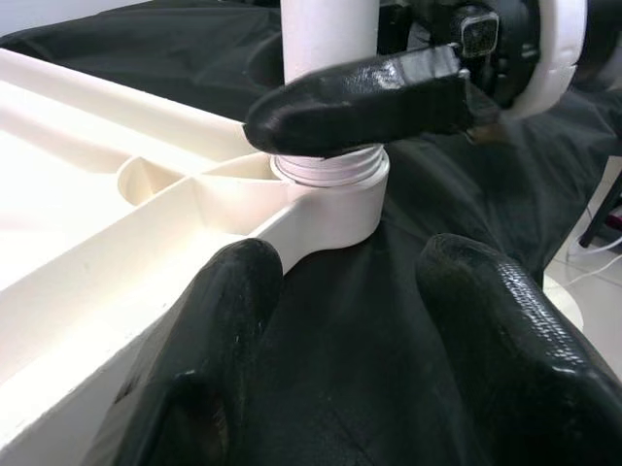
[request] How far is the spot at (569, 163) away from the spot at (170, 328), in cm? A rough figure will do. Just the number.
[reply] 27
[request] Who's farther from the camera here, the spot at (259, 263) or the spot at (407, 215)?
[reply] spot at (407, 215)
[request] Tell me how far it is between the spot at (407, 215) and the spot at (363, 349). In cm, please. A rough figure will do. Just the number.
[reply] 9
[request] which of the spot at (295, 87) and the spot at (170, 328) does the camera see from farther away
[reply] spot at (295, 87)
